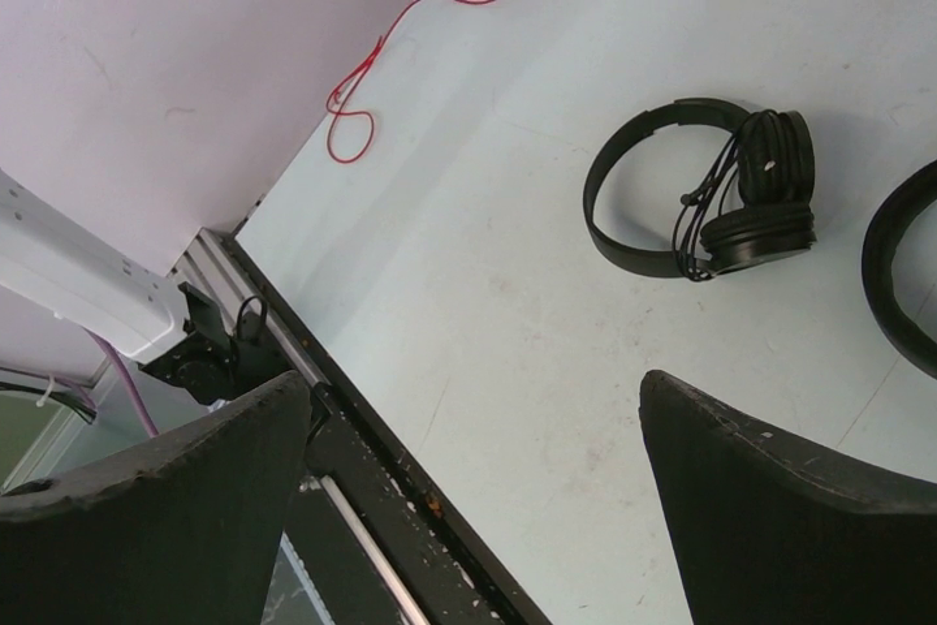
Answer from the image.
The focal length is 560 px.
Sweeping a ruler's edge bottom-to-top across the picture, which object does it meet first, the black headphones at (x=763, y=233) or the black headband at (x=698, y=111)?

the black headphones

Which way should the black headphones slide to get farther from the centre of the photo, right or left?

right

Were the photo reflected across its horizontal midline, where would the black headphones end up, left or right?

right

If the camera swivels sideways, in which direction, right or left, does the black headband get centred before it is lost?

right

